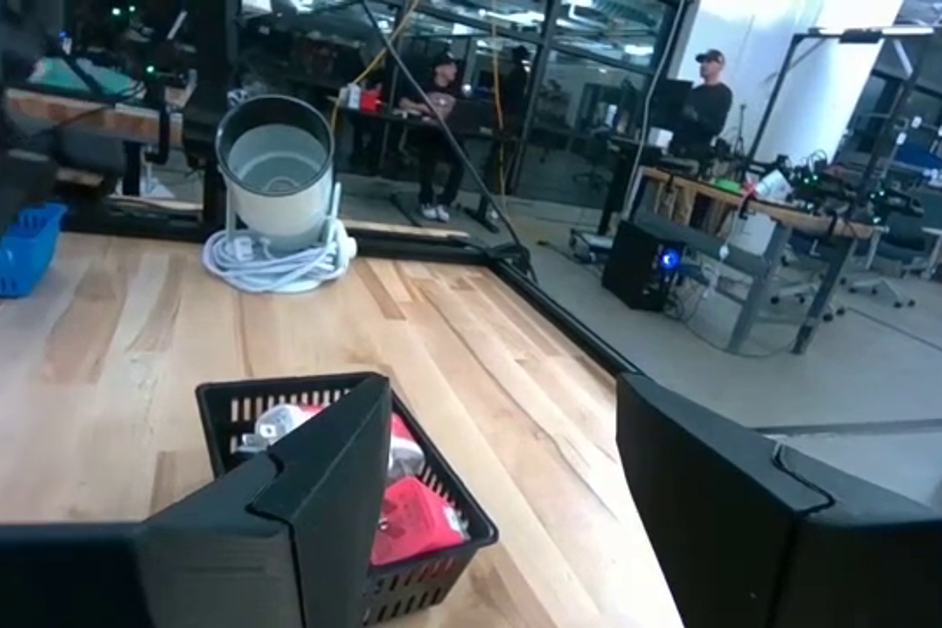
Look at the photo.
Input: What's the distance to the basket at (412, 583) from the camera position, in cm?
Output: 25.4 cm
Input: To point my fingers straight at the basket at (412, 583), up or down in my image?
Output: down
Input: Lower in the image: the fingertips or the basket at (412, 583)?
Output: the basket at (412, 583)
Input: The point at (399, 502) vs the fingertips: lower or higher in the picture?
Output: lower
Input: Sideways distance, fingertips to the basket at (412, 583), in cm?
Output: 3.3 cm to the left
